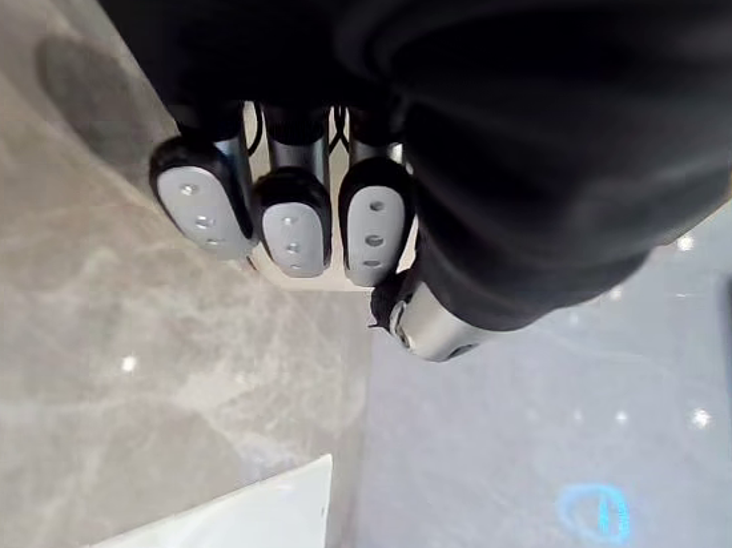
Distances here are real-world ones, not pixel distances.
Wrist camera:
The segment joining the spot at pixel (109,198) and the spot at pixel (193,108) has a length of 0.040 m.
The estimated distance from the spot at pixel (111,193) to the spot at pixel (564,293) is 0.106 m.
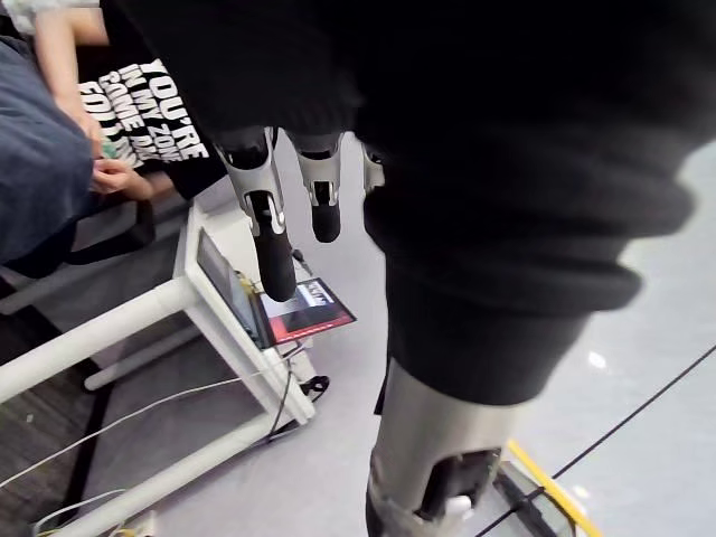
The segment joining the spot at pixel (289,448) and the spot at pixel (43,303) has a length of 0.977 m.
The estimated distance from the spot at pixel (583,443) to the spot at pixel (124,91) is 1.193 m.
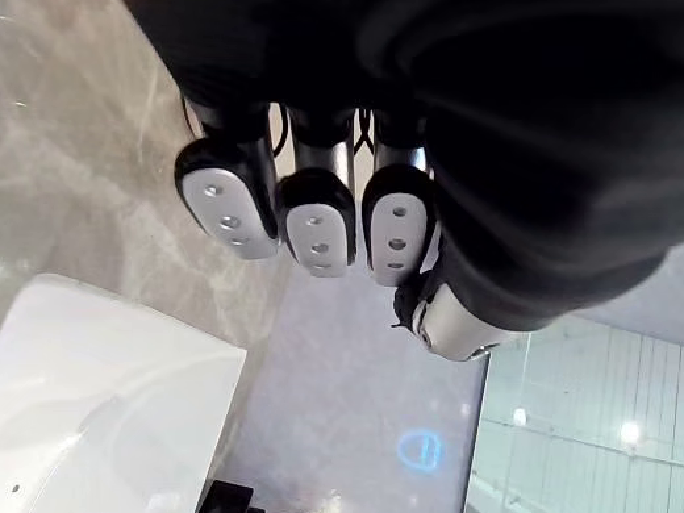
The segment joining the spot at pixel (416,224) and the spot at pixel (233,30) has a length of 0.054 m.
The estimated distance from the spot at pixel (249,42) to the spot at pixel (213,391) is 0.347 m.
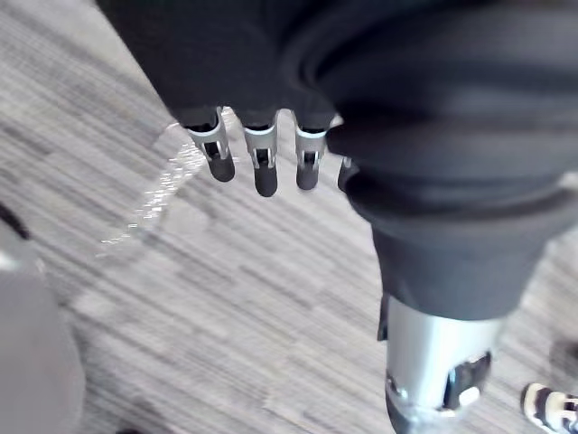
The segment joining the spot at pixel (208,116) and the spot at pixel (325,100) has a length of 0.053 m.
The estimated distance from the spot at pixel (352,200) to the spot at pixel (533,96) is 0.042 m.
